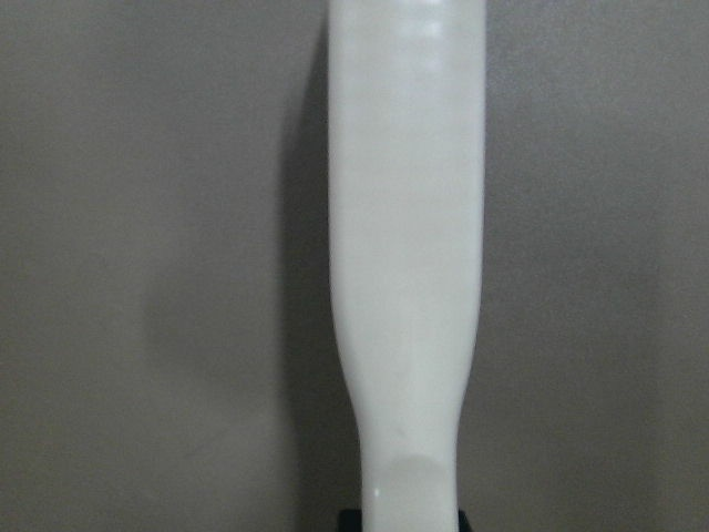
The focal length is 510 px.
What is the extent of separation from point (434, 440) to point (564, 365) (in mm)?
96

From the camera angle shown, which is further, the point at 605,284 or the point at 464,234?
the point at 605,284

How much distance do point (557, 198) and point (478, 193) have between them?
0.280 feet

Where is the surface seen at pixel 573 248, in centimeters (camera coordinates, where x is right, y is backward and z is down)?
(8.4, -19.8, -0.6)

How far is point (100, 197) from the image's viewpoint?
208 millimetres

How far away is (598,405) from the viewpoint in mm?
198

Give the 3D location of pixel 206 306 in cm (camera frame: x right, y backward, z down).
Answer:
(-6.0, -20.6, 1.7)

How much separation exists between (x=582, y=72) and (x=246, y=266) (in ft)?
0.497

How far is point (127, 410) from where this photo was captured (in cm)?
20.7

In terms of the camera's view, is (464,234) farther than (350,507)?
No

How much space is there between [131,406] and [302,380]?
0.071 m

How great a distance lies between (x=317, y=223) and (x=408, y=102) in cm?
8.8

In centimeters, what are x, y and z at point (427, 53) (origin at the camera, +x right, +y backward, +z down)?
(1.7, -12.3, -5.1)

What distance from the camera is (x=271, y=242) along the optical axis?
0.204 metres

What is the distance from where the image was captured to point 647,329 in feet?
0.647

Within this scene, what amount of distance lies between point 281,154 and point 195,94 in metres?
0.043

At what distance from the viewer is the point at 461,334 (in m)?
0.127

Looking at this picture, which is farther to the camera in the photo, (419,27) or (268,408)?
(268,408)

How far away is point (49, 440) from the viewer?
20.9 cm

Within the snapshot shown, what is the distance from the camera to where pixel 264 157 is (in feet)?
0.670

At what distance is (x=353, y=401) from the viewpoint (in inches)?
5.13
